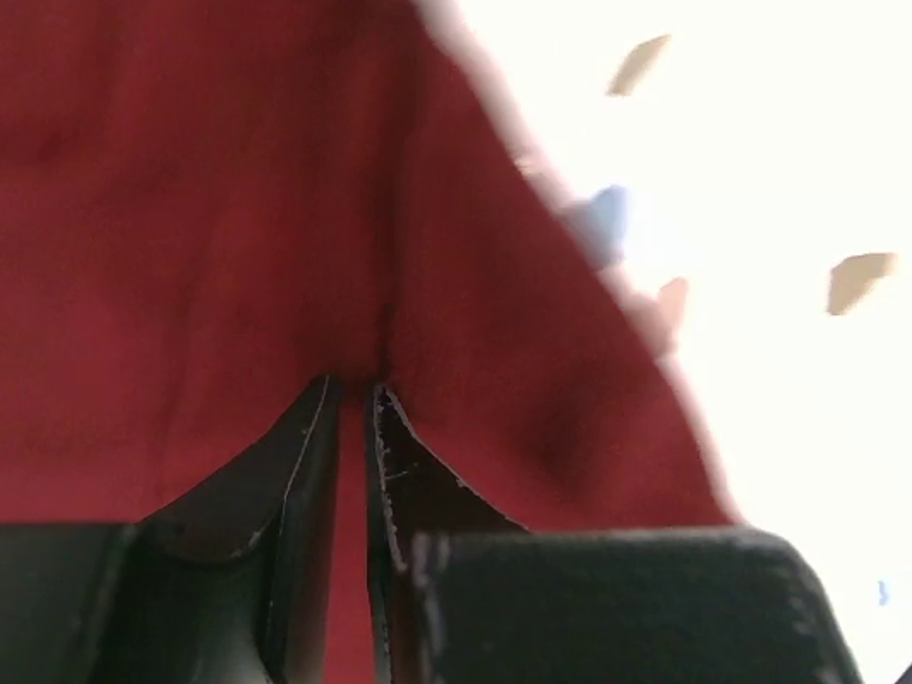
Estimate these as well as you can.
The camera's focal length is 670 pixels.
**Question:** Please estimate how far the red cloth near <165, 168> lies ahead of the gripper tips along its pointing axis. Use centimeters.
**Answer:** 1.8 cm

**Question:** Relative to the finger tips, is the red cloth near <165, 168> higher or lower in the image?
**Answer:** higher

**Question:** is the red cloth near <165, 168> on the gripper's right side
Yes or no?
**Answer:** no

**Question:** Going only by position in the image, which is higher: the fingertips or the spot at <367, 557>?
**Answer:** the fingertips

